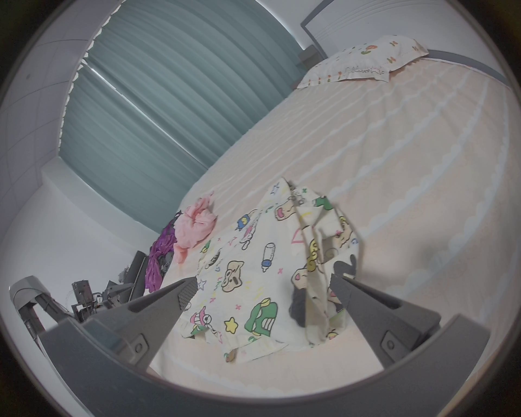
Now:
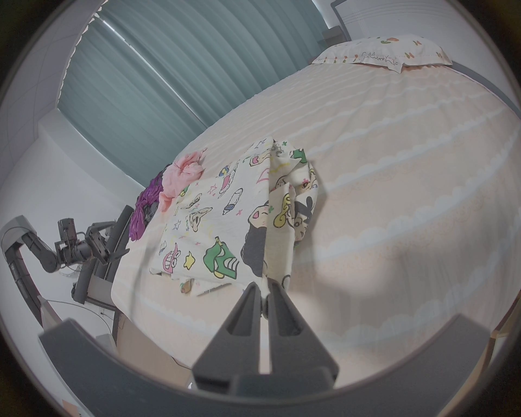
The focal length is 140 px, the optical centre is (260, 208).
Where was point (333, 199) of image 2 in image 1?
[372, 247]
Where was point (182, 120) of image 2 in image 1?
[182, 164]
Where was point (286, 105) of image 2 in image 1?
[287, 139]
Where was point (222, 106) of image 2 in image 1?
[218, 144]
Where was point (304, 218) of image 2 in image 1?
[352, 277]
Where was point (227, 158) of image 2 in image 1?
[241, 204]
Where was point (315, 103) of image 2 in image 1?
[318, 133]
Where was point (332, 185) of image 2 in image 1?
[367, 230]
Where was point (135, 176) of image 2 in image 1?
[143, 220]
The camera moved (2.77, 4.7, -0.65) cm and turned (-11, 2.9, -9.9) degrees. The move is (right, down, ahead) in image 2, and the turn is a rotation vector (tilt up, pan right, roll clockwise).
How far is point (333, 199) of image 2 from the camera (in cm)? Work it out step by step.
Same point in image 1: (372, 247)
Lens distortion: too large to triangulate
Depth: about 14.3 cm
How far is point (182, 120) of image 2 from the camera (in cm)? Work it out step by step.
Same point in image 1: (182, 164)
Lens distortion: too large to triangulate
Depth: about 131.6 cm
